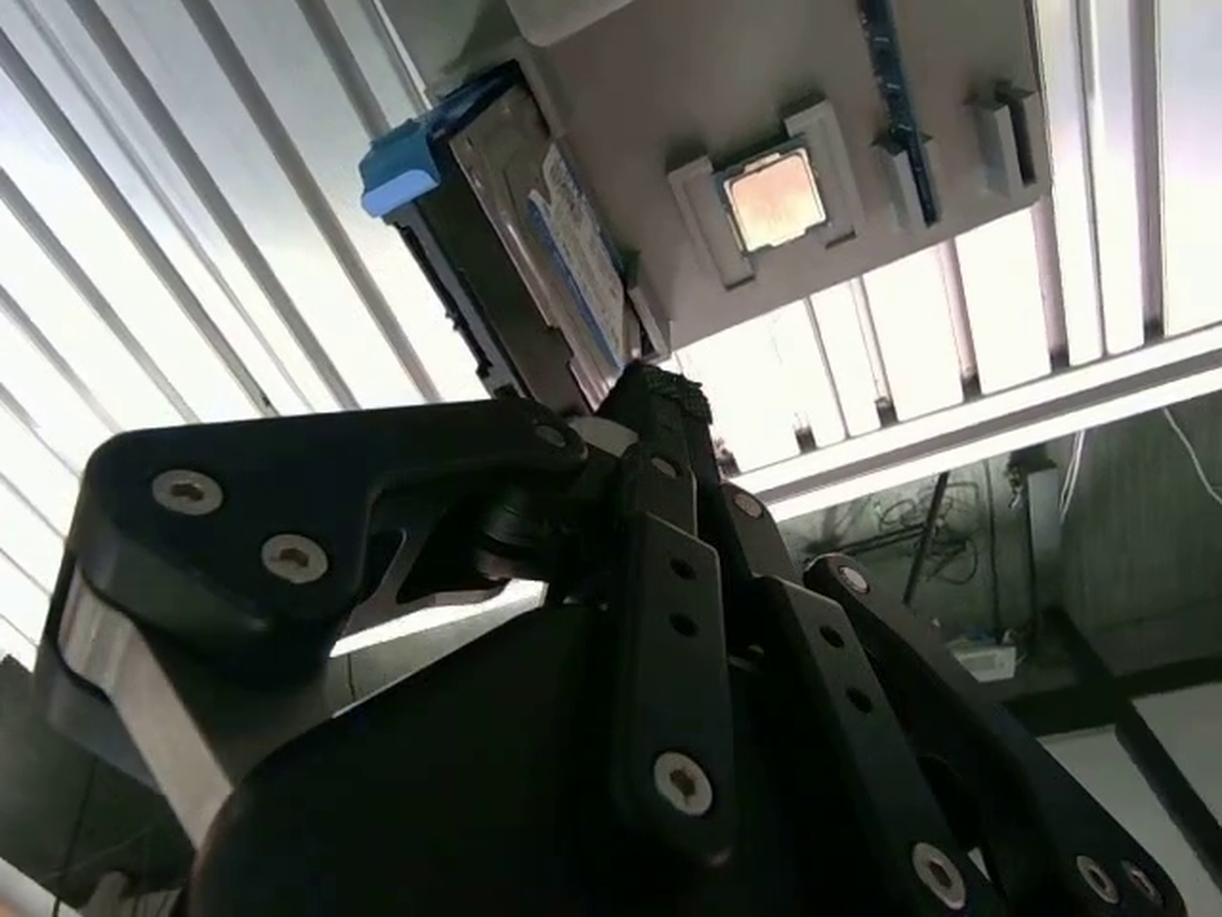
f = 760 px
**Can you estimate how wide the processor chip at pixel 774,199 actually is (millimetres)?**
34 millimetres

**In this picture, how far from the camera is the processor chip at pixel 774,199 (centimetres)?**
29.2 centimetres

